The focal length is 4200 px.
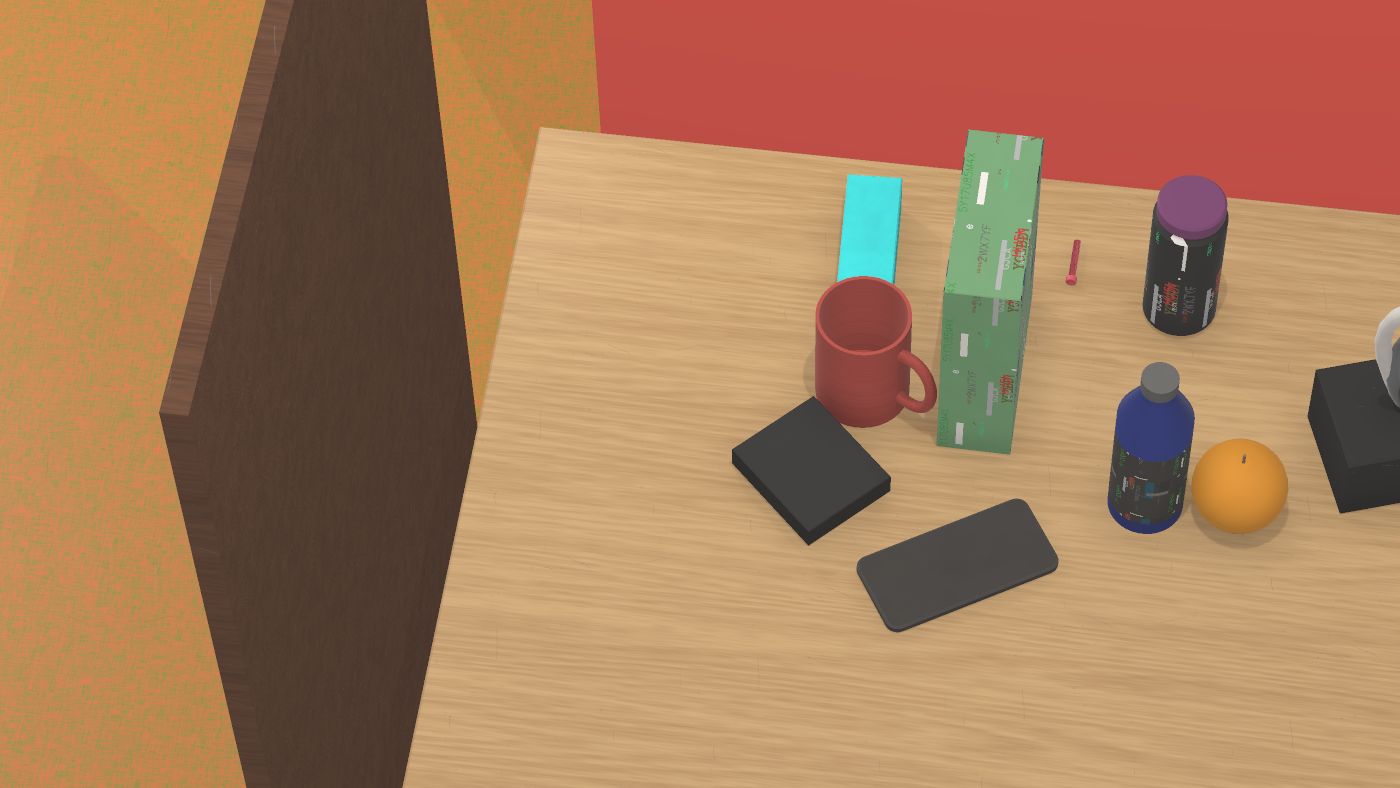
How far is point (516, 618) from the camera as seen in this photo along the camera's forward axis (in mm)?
3380

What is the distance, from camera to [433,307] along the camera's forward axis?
375.8cm

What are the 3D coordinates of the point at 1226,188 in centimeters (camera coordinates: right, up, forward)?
(51.1, 19.9, 408.0)

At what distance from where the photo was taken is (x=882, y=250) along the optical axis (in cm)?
352.0

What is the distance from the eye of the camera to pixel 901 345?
11.153 ft

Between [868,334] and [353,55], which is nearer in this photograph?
[353,55]

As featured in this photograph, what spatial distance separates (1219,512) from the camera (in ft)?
11.046

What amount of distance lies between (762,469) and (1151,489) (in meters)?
0.318

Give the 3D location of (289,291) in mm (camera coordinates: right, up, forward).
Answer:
(-303, 76, 3104)

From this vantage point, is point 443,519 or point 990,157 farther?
point 443,519

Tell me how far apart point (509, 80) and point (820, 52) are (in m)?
0.709

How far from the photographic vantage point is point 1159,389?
3272mm

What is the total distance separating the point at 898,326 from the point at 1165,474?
0.874ft

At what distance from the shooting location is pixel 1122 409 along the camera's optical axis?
3.319 metres

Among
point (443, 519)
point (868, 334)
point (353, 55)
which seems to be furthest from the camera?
point (443, 519)

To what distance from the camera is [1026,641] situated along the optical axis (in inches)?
132.21

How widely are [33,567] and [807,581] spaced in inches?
46.41

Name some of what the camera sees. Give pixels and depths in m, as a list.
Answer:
- jar (1185, 255): 3.417 m
